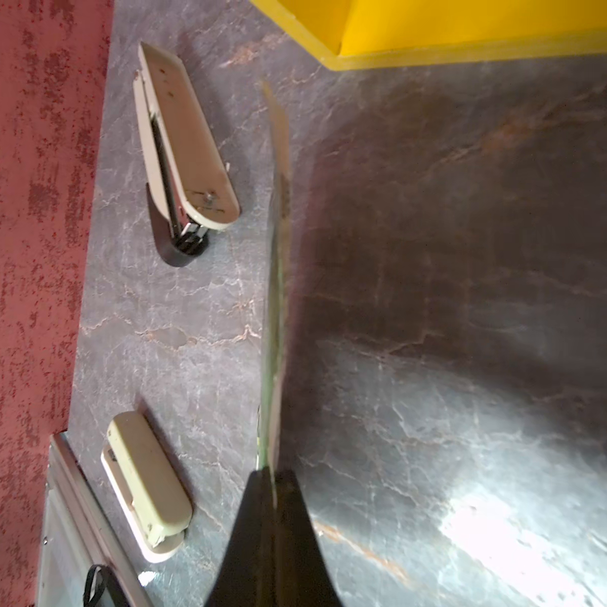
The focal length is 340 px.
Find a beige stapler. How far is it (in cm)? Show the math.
Pixel: (149, 484)
Edges: (117, 498), (174, 471)
Apparent span = sqrt((174 - 117)^2 + (498 - 471)^2) = 63 px
Physical span ≈ 5.0 cm
Depth = focal length * physical span / apparent span = 340 * 5.0 / 63 = 27.0 cm
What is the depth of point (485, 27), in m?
0.118
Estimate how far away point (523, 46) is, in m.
0.114
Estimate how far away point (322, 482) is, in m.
0.170
